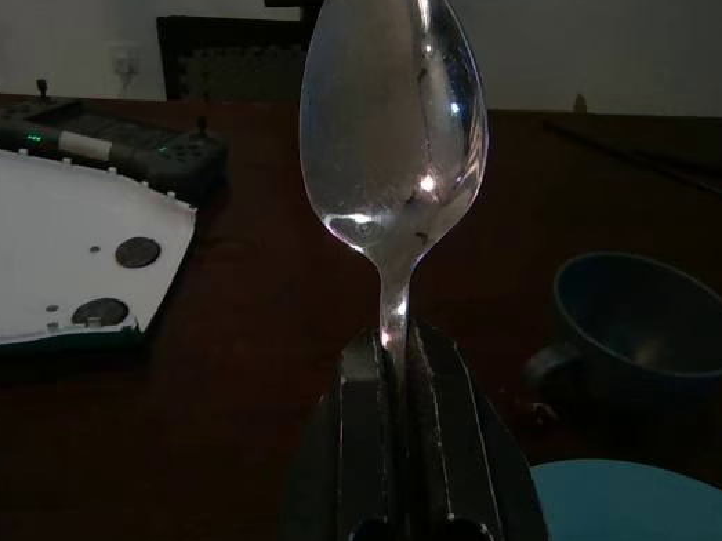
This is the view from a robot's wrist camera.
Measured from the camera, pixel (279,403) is 0.306 m away.
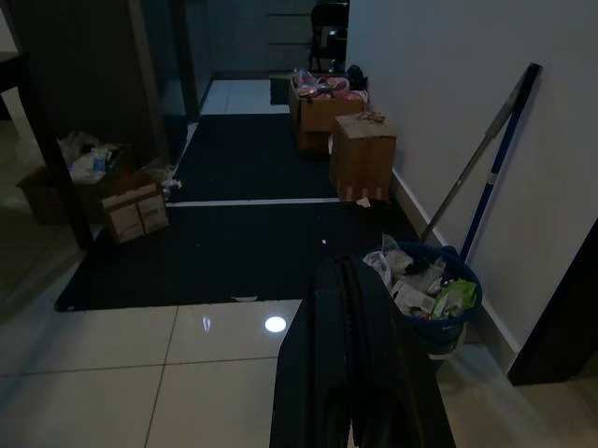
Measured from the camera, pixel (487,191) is 1.019 m away.
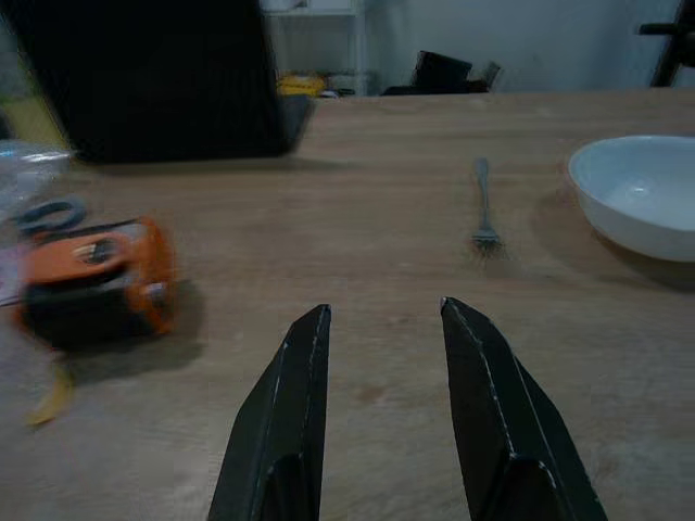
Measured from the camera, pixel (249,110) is 0.459 m away.
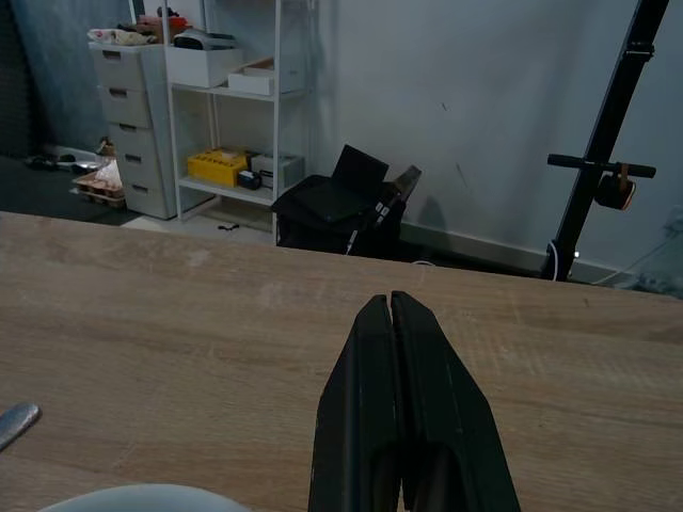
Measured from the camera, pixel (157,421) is 0.245 m away.
